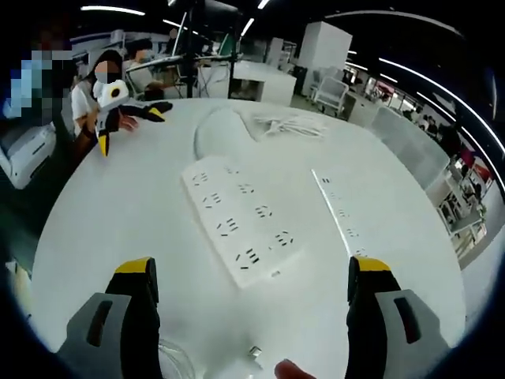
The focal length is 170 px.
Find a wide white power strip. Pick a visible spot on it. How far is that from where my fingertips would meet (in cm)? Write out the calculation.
Where the fingertips would meet: pixel (266, 257), depth ~ 12.8 cm
Wide white power strip: pixel (249, 234), depth ~ 18.3 cm
Ahead = object depth - fingertip depth = 18.3 - 12.8 = 5.5 cm
Right of the fingertips ~ -1.4 cm
Down from the fingertips ~ -0.4 cm
Distance = sqrt(ahead**2 + right**2 + down**2) = sqrt(5.5**2 + (-1.4)**2 + (-0.4)**2) = 5.7 cm
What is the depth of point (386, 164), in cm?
47.4
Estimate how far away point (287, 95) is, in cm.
186.7
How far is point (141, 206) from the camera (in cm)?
21.7
